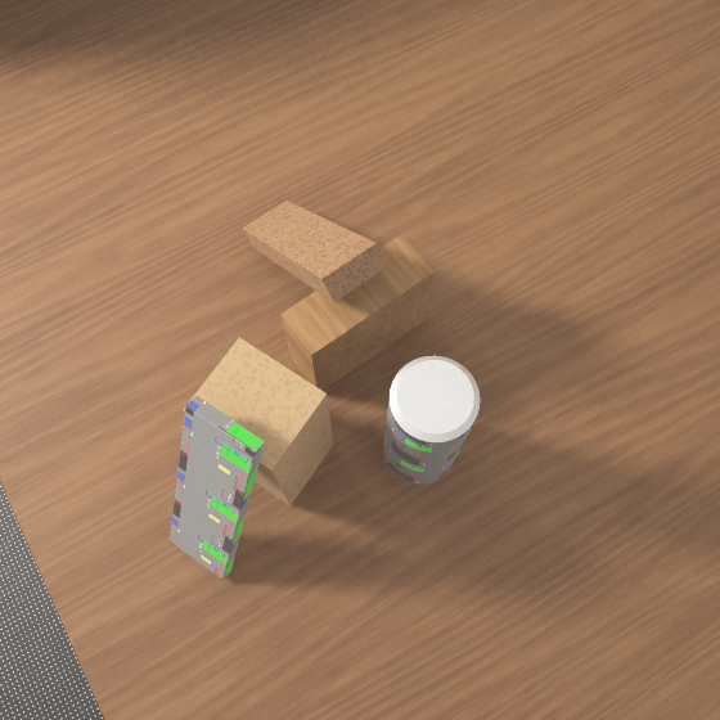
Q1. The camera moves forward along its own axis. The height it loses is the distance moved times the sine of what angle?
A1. 70°

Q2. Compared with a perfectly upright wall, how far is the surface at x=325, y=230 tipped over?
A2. 49°

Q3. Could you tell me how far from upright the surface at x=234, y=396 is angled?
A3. 90°

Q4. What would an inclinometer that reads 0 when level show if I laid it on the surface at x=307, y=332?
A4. 0°

